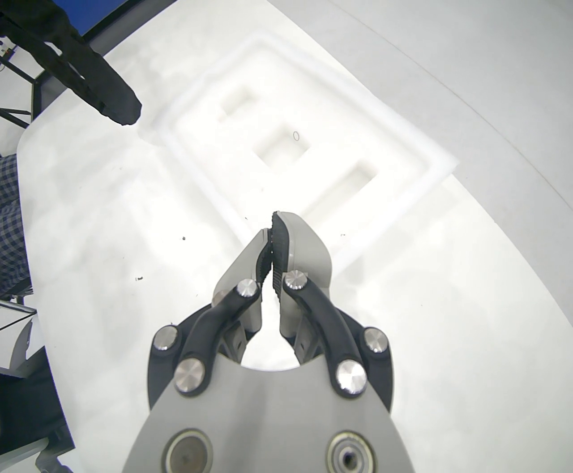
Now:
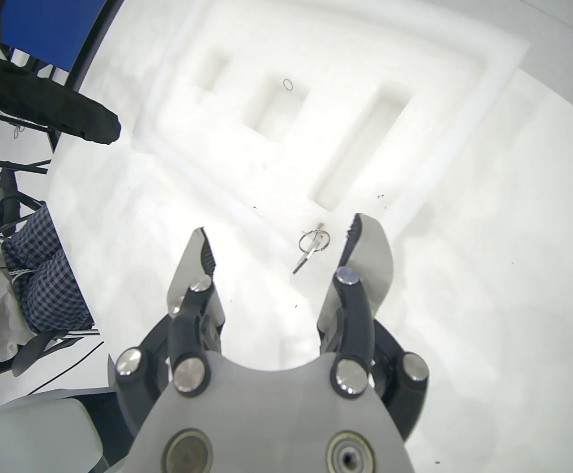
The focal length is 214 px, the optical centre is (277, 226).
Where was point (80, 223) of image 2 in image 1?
[52, 186]
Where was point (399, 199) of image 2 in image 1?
[354, 240]
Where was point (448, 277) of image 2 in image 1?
[377, 306]
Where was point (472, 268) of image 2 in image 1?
[394, 302]
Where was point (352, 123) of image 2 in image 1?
[335, 178]
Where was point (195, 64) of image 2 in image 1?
[225, 91]
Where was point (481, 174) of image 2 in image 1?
[412, 237]
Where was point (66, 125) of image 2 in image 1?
[96, 99]
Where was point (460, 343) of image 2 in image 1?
hidden
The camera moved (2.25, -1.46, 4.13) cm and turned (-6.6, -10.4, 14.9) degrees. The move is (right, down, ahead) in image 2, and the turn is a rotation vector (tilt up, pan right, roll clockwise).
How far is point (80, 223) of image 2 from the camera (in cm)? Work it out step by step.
In image 1: (52, 186)
Lens distortion: too large to triangulate
Depth by eye ≈ 39.2 cm
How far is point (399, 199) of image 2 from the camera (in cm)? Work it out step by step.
In image 1: (354, 240)
Lens distortion: small
With the camera's turn undone = (354, 240) rotated by (6.6, 10.4, -14.9) degrees = (399, 188)
Shift in y = 188 - 199 = -11 px
Pixels from centre = 188 - 226 = -38 px
Depth = (focal length · move down - pixels from centre · move ahead) / shift = (214 · (-1.46) - (-38) · 4.13) / (-11) = (-312.44 - (-156.94)) / (-11) = -155.5 / (-11) = 14.1 cm
